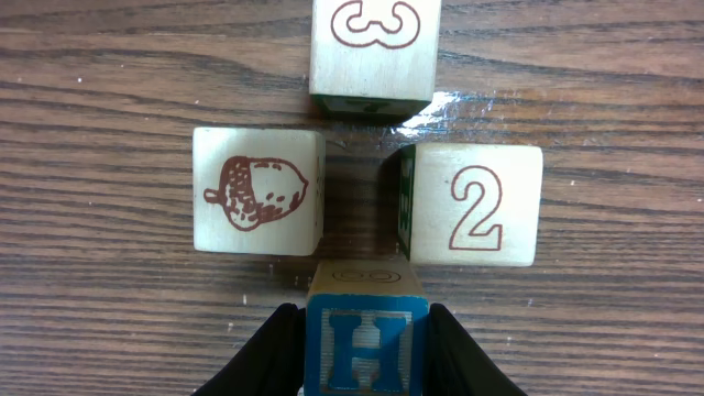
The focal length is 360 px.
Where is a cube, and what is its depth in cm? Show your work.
Pixel: (367, 303)
Opposite edges: (306, 327), (426, 330)
Span in the image = √((426 − 306)² + (330 − 327)²) = 120 px
Physical span ≈ 2.7 cm
Distance = focal length × physical span / span in the image = 360 × 2.7 / 120 = 8.1 cm
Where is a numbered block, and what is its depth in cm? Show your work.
Pixel: (470, 183)
Opposite edges: (468, 264), (472, 144)
Span in the image = √((472 − 468)² + (264 − 144)²) = 120 px
Physical span ≈ 2.8 cm
Distance = focal length × physical span / span in the image = 360 × 2.8 / 120 = 8.4 cm
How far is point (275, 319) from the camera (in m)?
0.080
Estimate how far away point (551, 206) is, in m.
0.114
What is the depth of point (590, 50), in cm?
10.9
